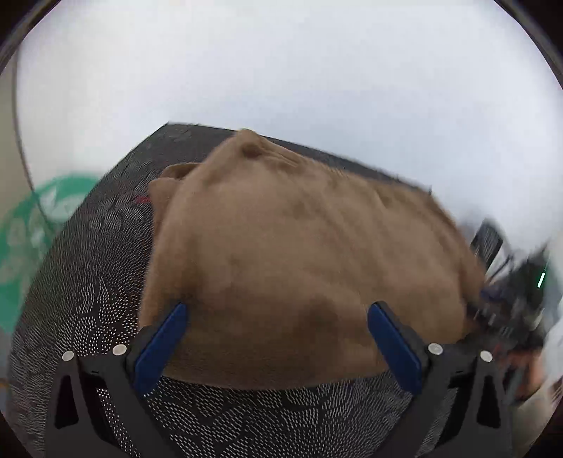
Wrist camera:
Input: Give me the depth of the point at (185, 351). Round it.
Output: 4 inches.
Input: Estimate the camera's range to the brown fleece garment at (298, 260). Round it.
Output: 6 inches.
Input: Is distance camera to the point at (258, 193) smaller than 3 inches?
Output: No.
